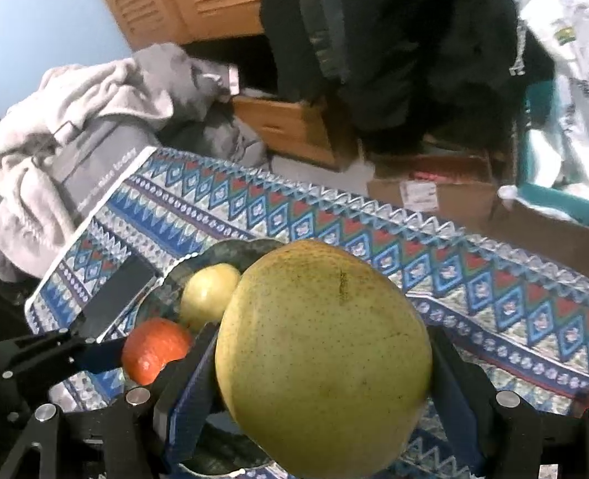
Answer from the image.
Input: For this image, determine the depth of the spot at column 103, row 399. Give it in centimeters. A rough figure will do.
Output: 33 centimeters
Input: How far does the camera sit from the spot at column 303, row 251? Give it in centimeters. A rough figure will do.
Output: 10 centimeters
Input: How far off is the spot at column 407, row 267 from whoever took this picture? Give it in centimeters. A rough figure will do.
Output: 32 centimeters
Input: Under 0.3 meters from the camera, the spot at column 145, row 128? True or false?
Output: false
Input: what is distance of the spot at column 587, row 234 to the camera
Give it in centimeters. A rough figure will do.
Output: 34 centimeters
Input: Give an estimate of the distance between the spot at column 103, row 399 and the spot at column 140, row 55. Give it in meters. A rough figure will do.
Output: 0.80 meters
